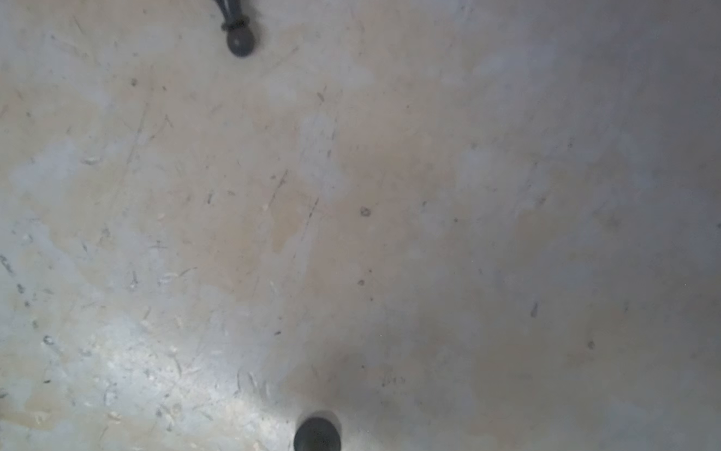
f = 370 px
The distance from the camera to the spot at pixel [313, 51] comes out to 11.3 cm.
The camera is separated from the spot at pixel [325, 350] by 11.8 cm.
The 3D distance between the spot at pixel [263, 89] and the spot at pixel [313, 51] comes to 1.8 cm.
